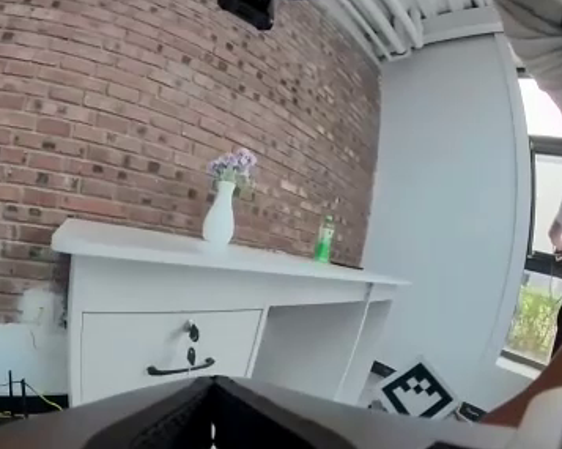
range to the dark handle: 27.6 centimetres.
the surface at (403,177) to the surface at (106,177) depth separation: 125.4 centimetres.
range to the closed drawer at (112,337): 21.6 centimetres.
